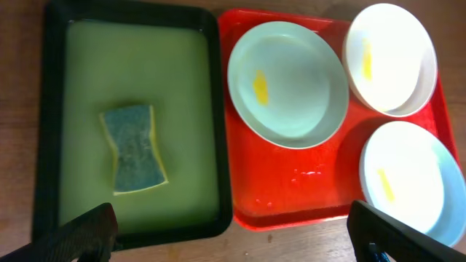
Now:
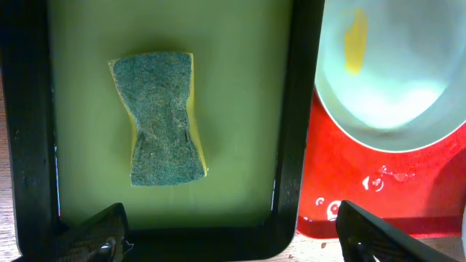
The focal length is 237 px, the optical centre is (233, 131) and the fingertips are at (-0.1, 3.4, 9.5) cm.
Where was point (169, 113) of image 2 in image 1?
[138, 140]
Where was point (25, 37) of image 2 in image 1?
[51, 104]
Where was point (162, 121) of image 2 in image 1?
[134, 144]
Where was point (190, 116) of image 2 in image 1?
[152, 142]
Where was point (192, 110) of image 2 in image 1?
[154, 139]
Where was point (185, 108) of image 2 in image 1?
[149, 137]
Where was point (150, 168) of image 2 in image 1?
[127, 178]
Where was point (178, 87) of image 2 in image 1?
[143, 125]
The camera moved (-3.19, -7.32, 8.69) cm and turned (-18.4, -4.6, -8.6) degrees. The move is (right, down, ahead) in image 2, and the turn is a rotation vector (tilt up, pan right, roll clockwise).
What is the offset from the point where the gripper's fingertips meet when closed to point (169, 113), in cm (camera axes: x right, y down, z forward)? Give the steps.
Match in image 1: (138, 140)
Lens distortion: small
Corrected for the turn = (138, 140) rotated by (18.4, 4.6, 8.6) degrees = (161, 50)
Parallax in y = 50 - 113 = -63 px
Pixels from centre = 50 - 131 = -81 px
Depth = (focal length * move down - pixels from centre * move ahead) / parallax = (237 * (-7.32) - (-81) * 8.69) / (-63) = (-1734.84 - (-703.89)) / (-63) = -1030.95 / (-63) = 16.4 cm
Right of the camera = (x - centre x) * depth / focal length = (169 - 233) * 16.4 / 237 = -4.4 cm
Down from the camera = (y - centre y) * depth / focal length = (113 - 131) * 16.4 / 237 = -1.2 cm
Offset = (right, down, depth) - fingertips = (-4.4, -1.2, 16.4) - (-0.1, 3.4, 9.5) = (-4.3, -4.6, 6.9) cm
Would closing now pinch that exact spot? no
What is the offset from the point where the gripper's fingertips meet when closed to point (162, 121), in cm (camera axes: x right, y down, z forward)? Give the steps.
Match in image 1: (134, 144)
Lens distortion: small
Corrected for the turn = (134, 144) rotated by (18.4, 4.6, 8.6) degrees = (157, 53)
Parallax in y = 53 - 121 = -68 px
Pixels from centre = 53 - 131 = -78 px
Depth = (focal length * move down - pixels from centre * move ahead) / parallax = (237 * (-7.32) - (-78) * 8.69) / (-68) = (-1734.84 - (-677.82)) / (-68) = -1057.02 / (-68) = 15.5 cm
Right of the camera = (x - centre x) * depth / focal length = (162 - 233) * 15.5 / 237 = -4.6 cm
Down from the camera = (y - centre y) * depth / focal length = (121 - 131) * 15.5 / 237 = -0.7 cm
Offset = (right, down, depth) - fingertips = (-4.6, -0.7, 15.5) - (-0.1, 3.4, 9.5) = (-4.5, -4.1, 6.0) cm
Would closing now pinch that exact spot? no
